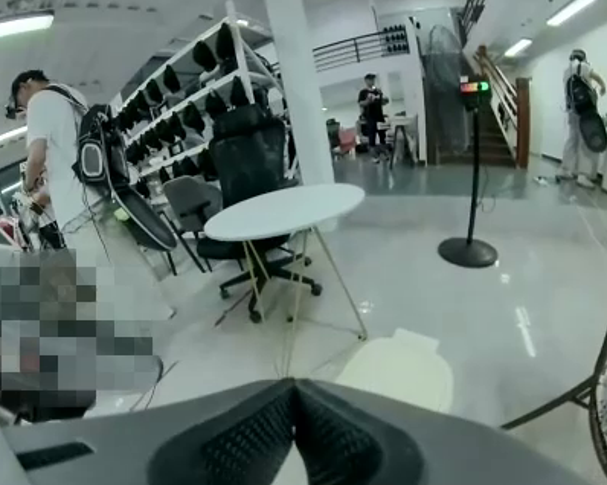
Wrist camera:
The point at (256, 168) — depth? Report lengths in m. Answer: 1.40 m
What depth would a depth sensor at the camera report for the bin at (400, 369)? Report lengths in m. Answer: 0.40 m
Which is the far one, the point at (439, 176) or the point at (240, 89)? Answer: The point at (439, 176)
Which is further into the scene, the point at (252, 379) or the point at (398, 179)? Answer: The point at (398, 179)
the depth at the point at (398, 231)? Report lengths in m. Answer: 1.94 m
